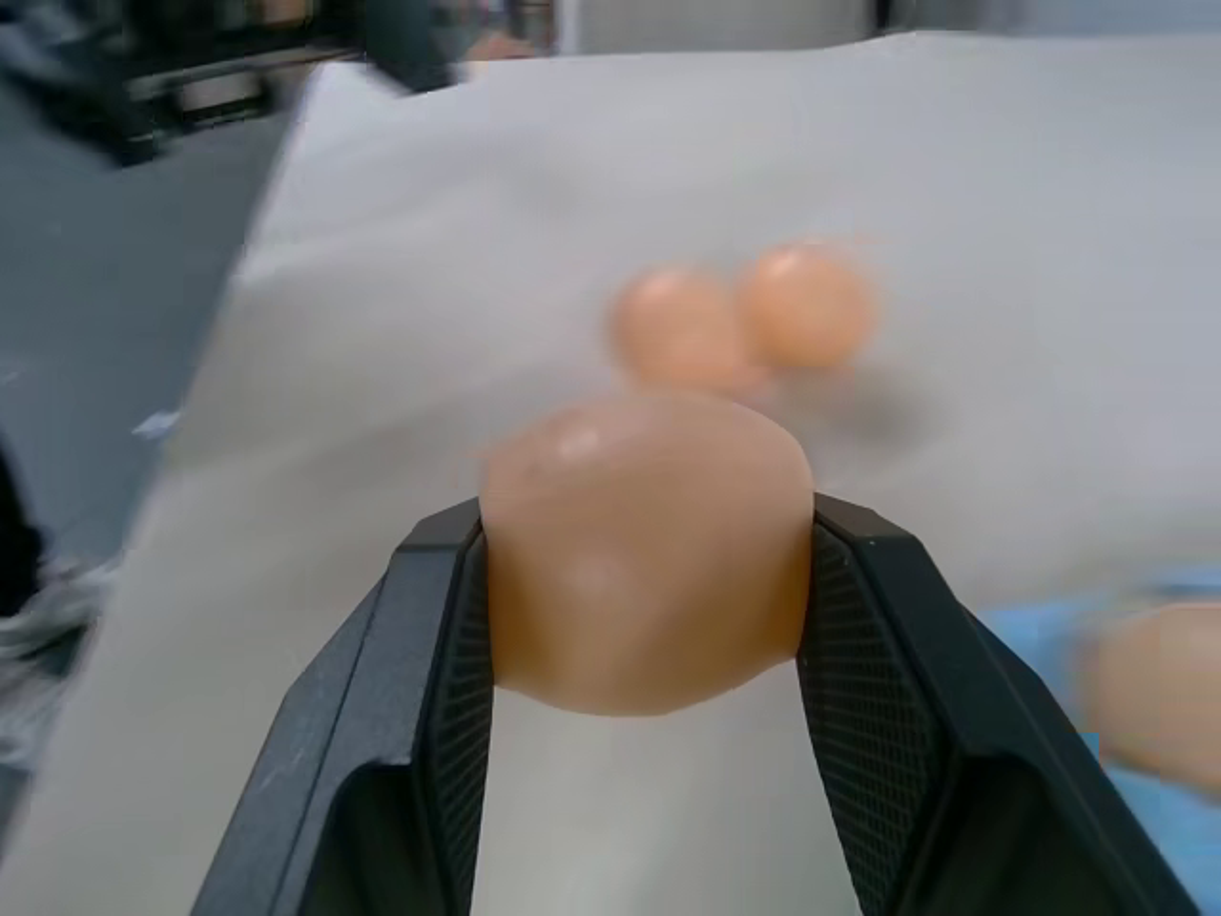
> To pick up the egg near (651, 516), how wide is it across (cm)? Number only.
3.5
> Can you tell how far the egg near (651, 516) is from the camera (cm)? Number only.
8.2
